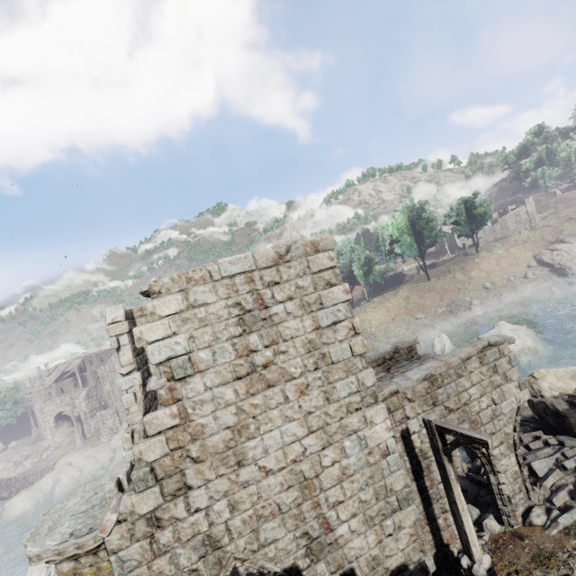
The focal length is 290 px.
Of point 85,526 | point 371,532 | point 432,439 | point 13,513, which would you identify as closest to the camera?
point 85,526

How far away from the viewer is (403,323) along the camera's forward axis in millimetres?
37875

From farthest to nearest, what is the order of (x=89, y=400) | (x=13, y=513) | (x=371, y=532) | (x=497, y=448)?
(x=89, y=400), (x=13, y=513), (x=497, y=448), (x=371, y=532)

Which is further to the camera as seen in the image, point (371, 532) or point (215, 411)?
point (371, 532)

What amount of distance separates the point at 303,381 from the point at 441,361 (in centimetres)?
514

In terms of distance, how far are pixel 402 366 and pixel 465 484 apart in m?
4.94

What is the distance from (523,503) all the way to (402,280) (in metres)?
48.7

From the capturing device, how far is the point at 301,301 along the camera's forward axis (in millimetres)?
6492

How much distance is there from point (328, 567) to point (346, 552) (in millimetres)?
492

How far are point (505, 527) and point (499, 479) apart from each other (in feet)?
5.23

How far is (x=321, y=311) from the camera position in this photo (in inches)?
258

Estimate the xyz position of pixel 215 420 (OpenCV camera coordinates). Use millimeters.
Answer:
(-1443, 2643, 5734)

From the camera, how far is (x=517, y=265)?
1590 inches

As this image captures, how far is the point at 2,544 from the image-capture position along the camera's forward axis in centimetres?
2502

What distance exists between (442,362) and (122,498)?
8.69 meters

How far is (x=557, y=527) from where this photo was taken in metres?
8.23

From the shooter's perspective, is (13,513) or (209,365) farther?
(13,513)

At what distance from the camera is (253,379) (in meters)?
6.02

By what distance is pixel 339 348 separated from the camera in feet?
21.6

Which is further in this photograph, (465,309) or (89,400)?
(89,400)

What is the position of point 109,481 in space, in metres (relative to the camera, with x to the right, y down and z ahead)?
(-3.61, 3.92, 5.82)

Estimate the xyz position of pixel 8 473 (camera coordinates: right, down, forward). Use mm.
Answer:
(-36538, 24300, 37656)

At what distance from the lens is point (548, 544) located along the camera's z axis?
7930 millimetres
